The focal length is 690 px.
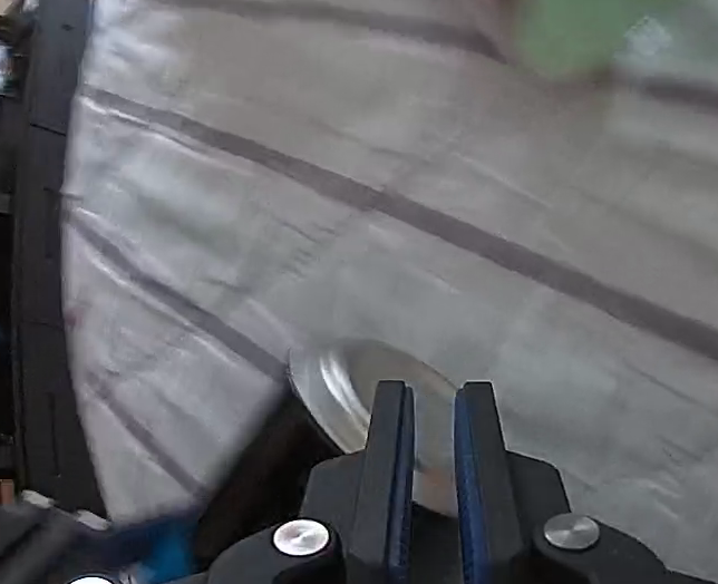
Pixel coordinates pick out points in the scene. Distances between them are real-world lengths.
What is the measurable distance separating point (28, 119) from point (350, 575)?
1783mm

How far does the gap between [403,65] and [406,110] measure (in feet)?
0.06

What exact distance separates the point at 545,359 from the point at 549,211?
4.2 cm

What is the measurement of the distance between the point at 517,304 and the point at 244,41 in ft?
0.56

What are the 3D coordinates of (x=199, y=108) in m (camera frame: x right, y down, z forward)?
(-0.072, -0.080, 0.293)

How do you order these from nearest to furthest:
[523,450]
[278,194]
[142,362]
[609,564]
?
[609,564], [523,450], [278,194], [142,362]

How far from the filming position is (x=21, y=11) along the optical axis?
5.698ft

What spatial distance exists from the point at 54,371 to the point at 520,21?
5.057ft

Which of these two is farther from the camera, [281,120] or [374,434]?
[281,120]

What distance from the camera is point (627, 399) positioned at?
0.550 feet

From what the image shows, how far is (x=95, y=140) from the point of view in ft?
1.14

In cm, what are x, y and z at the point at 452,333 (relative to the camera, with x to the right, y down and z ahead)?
(2.7, 1.2, 20.2)

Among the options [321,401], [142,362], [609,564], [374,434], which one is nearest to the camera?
[609,564]

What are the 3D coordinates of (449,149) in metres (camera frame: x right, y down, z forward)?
(0.028, -0.044, 0.212)

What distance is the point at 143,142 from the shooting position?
12.43 inches

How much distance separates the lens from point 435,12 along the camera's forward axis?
0.728ft

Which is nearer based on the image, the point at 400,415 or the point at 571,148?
the point at 400,415

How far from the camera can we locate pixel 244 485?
0.562ft

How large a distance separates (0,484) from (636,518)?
1503 mm

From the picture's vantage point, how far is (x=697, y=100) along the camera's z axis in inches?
6.46

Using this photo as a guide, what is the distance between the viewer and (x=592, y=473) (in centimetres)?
17.1

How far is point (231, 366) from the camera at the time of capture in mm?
256

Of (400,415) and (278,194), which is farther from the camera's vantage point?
(278,194)
